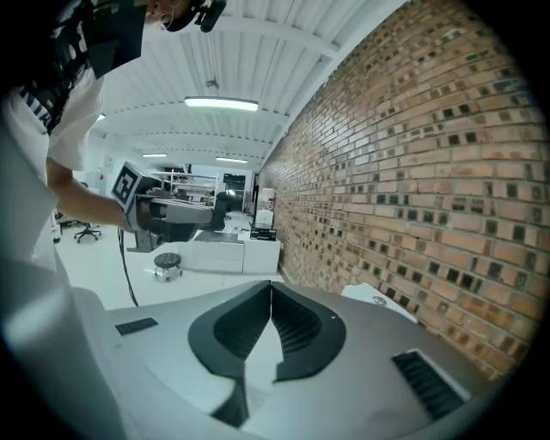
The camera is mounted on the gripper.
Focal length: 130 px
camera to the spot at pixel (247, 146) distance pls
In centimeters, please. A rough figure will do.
407 centimeters.

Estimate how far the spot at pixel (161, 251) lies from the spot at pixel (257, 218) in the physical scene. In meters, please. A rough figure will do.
1.91 meters.

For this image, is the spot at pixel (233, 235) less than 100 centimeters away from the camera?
No.

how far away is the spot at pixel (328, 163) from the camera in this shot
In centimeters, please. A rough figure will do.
101 centimeters.

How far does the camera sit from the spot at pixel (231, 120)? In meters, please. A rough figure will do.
2.68 meters.

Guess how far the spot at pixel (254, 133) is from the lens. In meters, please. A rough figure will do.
3.27 meters.

